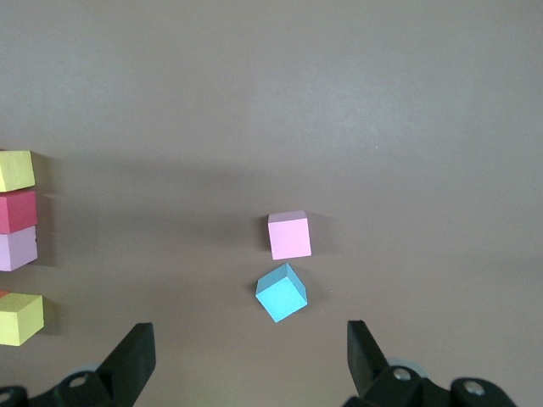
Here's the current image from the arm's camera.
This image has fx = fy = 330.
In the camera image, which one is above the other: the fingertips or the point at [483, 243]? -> The point at [483, 243].
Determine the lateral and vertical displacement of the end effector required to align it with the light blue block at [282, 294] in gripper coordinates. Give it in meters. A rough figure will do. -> 0.03 meters right / 0.12 meters down.
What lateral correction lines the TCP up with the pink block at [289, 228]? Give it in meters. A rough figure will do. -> 0.04 meters right.
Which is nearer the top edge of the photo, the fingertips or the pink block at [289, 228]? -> The pink block at [289, 228].
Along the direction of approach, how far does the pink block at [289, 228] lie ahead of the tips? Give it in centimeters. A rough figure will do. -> Approx. 33 centimeters.
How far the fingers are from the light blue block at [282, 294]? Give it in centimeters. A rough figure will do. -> Approx. 37 centimeters.
